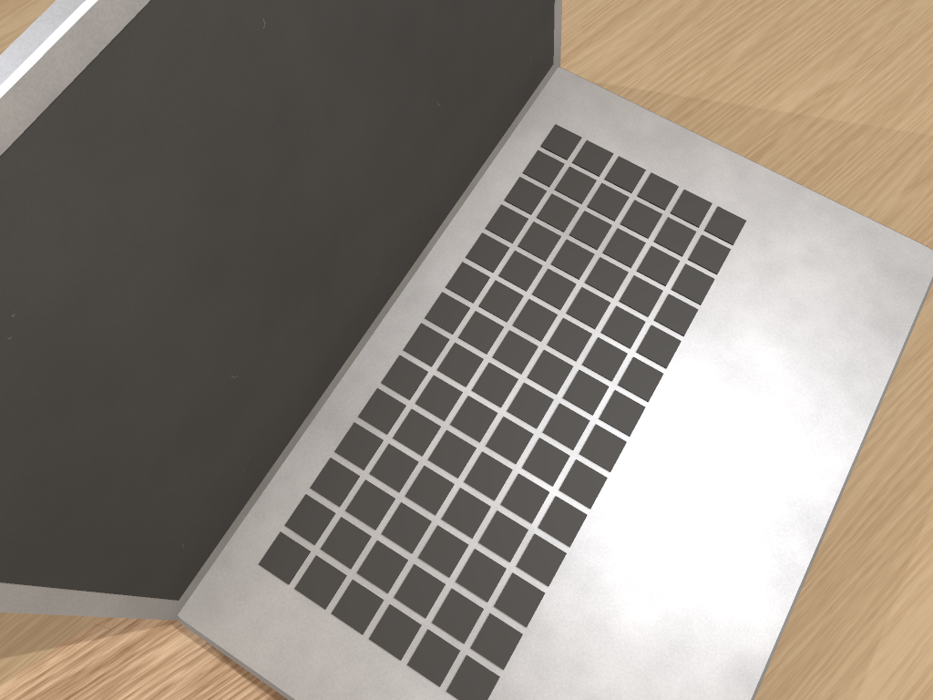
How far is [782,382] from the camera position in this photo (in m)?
0.327

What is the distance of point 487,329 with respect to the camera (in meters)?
0.333

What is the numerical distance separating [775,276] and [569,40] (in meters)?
0.182

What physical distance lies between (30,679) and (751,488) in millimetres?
323

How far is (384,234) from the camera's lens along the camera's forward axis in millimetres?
295

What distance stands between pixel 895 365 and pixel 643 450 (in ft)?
0.425

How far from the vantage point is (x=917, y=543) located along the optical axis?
0.316 metres

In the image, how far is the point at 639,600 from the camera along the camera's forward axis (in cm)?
29.6

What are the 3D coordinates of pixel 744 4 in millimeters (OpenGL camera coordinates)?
(166, 206, -415)

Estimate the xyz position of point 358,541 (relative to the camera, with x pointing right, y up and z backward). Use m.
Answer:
(-0.047, -0.083, -0.302)

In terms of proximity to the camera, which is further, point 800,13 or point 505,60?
point 800,13

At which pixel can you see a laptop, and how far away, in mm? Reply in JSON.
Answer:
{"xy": [417, 354], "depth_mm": 329}

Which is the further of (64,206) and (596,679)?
(596,679)

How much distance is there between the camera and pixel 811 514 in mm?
307

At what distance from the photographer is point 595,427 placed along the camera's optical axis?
0.318 metres

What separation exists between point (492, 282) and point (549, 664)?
17.4 cm

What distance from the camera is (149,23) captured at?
0.153 metres

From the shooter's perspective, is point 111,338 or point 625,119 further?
point 625,119
